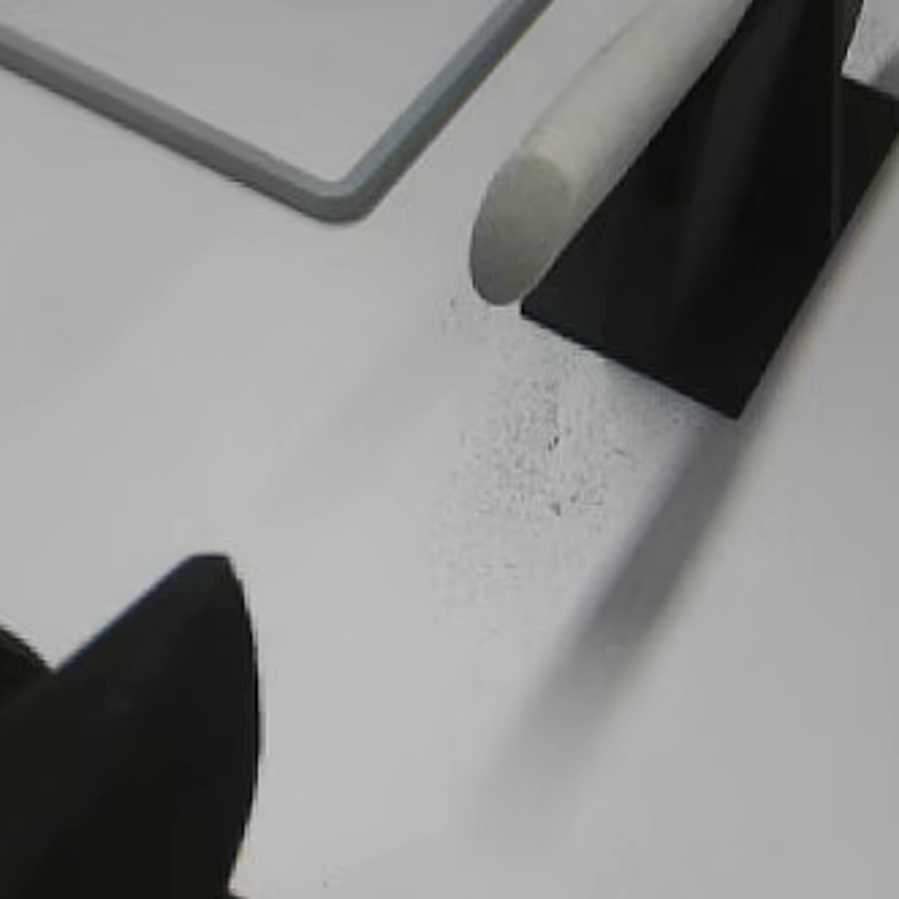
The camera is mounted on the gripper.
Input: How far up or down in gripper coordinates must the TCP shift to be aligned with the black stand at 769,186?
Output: down 4.9 centimeters
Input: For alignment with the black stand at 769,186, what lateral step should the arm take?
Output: right 6.2 centimeters
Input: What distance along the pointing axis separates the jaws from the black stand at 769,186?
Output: 32.1 centimeters
